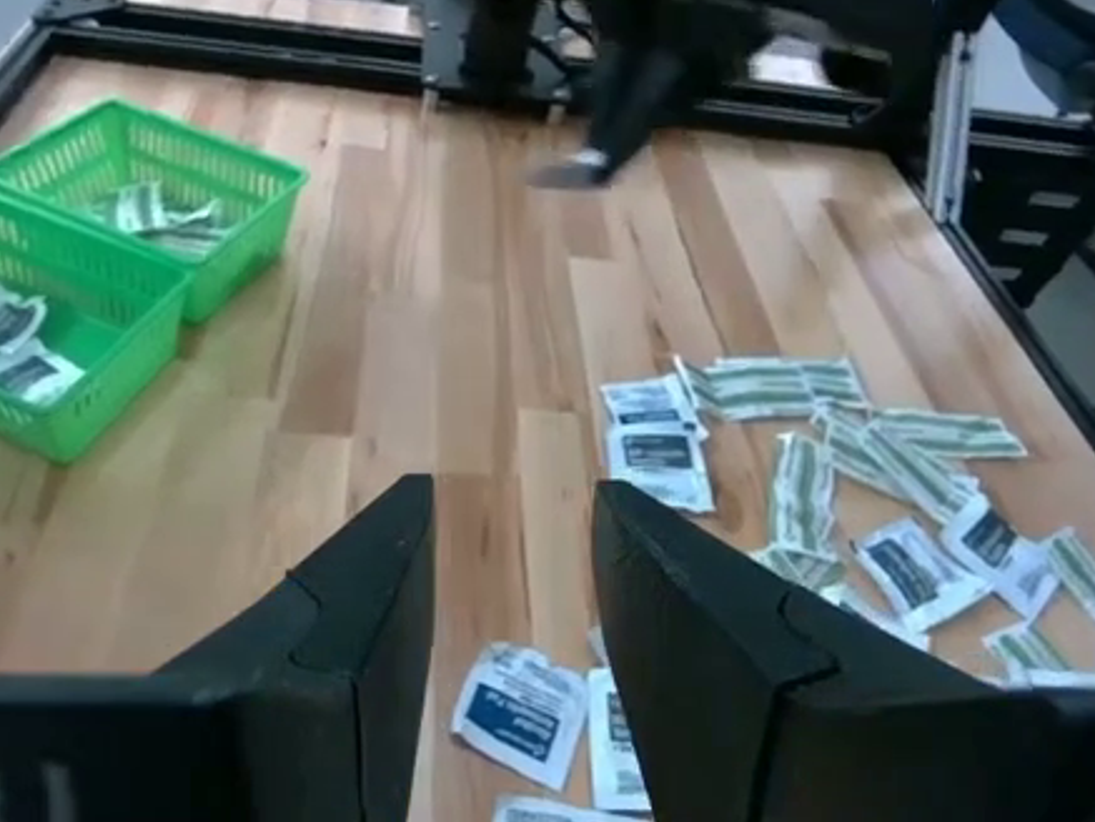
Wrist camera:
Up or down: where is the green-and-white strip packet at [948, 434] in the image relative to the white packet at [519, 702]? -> up
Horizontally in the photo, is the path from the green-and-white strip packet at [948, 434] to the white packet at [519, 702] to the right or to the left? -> left
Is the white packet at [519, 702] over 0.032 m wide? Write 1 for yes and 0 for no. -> 1
